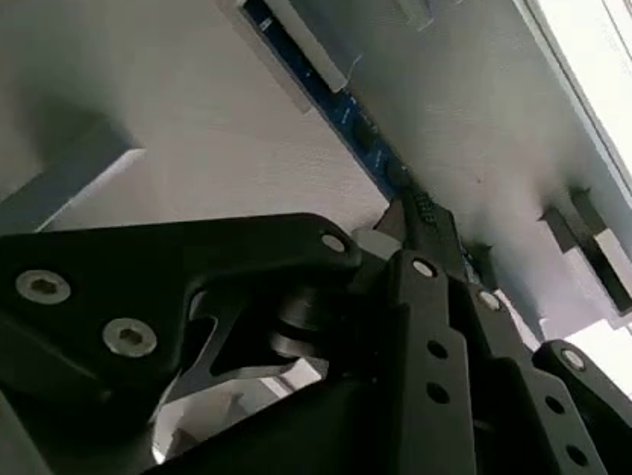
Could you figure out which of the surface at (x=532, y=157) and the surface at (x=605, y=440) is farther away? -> The surface at (x=532, y=157) is farther.
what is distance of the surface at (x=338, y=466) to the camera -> About 7.4 cm from the camera.
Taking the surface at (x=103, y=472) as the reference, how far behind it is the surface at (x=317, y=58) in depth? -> By about 7.8 cm.
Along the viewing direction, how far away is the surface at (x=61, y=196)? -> Maybe 15.9 cm.
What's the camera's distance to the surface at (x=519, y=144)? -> 17.9 cm.
